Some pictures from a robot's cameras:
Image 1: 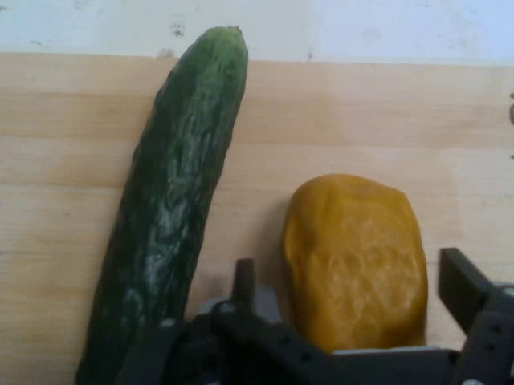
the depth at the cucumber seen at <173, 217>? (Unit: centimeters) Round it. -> Estimated at 20 cm.
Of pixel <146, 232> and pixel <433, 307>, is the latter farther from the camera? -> Yes
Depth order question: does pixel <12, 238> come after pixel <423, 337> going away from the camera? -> Yes
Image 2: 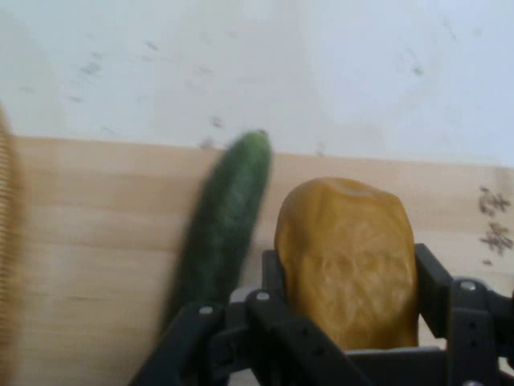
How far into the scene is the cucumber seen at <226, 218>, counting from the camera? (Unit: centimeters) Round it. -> 28 cm.
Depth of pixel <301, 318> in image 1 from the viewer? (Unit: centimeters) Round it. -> It's 18 cm away.
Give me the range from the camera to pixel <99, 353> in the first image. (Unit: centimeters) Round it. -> 19 cm from the camera.
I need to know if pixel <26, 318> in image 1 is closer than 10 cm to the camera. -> No
